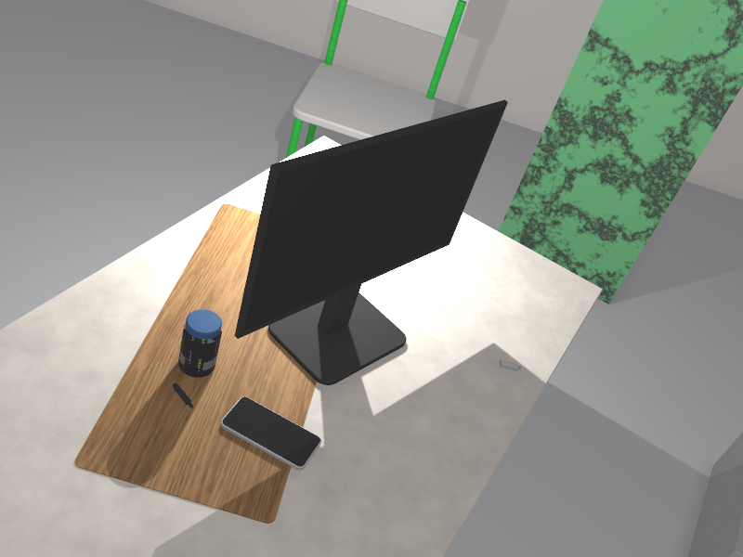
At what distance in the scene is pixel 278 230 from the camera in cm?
110.0

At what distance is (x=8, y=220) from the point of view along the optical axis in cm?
247.3

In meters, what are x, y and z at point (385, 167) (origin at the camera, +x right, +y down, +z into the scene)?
(0.022, -0.167, 1.195)

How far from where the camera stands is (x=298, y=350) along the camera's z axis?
1381 millimetres

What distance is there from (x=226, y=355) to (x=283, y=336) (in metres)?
0.109

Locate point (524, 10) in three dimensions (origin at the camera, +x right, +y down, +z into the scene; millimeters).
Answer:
(686, -1203, 3575)

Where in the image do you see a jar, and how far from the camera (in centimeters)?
(200, 343), 123.3 centimeters

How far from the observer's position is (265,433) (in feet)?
4.042

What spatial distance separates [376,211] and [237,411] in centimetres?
38.4

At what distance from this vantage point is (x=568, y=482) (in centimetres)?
226.0

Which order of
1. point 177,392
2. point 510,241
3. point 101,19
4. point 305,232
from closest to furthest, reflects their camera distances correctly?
point 305,232, point 177,392, point 510,241, point 101,19

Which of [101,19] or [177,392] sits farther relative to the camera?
[101,19]

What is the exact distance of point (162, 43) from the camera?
360.0 centimetres

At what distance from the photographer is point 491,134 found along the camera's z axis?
1.369 metres

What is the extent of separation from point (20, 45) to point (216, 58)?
817 mm

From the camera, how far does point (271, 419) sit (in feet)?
4.119

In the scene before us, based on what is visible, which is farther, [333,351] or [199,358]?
[333,351]

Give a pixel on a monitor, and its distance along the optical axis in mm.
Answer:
[357, 236], 1263 mm

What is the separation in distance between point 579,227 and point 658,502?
1018 millimetres
